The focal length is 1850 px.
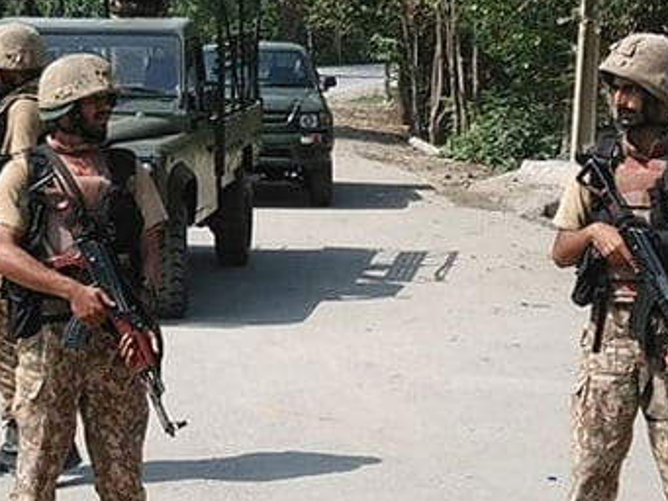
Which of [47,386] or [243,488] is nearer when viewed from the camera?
[47,386]

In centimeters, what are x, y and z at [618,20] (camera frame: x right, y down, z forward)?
(220, -179, 1446)

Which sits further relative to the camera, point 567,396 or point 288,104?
point 288,104

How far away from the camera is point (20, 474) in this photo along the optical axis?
552 cm

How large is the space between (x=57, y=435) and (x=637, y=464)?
10.8ft

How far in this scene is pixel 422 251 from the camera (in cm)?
1550

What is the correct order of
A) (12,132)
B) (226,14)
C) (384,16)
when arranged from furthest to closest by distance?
(384,16)
(226,14)
(12,132)

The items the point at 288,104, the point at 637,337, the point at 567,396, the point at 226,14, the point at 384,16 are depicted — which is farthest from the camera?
the point at 384,16

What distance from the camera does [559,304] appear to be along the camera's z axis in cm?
1269

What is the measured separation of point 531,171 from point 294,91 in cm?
306

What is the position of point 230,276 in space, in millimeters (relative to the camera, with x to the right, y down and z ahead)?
(-775, 198, 13795)

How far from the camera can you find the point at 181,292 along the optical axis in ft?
37.7

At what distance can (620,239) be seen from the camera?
534 centimetres

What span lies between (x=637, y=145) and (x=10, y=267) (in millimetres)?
1881

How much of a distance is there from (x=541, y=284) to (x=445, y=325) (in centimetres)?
212

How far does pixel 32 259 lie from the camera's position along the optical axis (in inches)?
215

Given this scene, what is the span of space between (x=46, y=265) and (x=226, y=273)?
8511 millimetres

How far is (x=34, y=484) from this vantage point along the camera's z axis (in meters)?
5.49

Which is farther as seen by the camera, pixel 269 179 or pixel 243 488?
pixel 269 179

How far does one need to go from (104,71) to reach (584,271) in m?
1.55

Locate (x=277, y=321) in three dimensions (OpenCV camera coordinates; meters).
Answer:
(-0.36, 0.45, 11.66)

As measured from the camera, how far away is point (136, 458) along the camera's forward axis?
18.5 ft

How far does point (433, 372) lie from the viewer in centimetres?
1009
